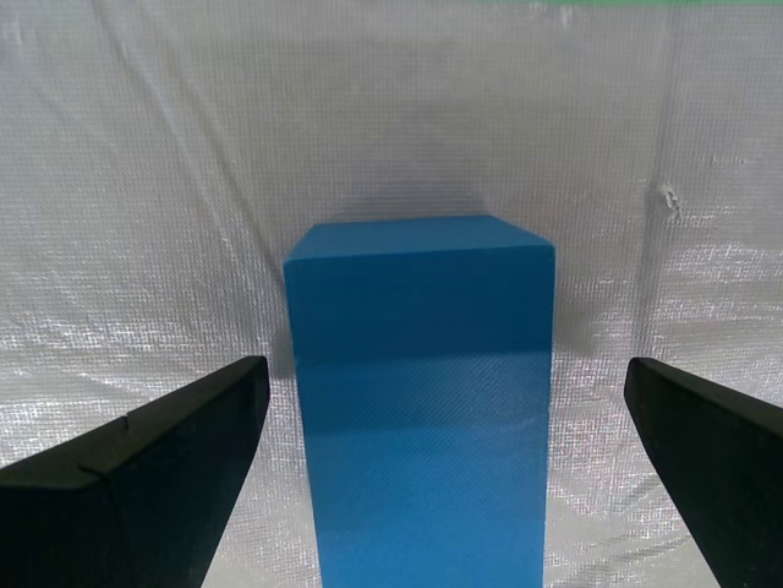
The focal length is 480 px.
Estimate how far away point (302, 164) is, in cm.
9.8
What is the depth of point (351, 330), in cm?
7.1
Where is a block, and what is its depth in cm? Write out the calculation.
Pixel: (422, 315)
Endpoints: (300, 401), (548, 401)
Size in pixels = 548 - 300 = 248 px
Actual size ≈ 3.9 cm
Depth = focal length * actual size / size in pixels = 480 * 3.9 / 248 = 7.5 cm
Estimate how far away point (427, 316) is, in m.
0.07
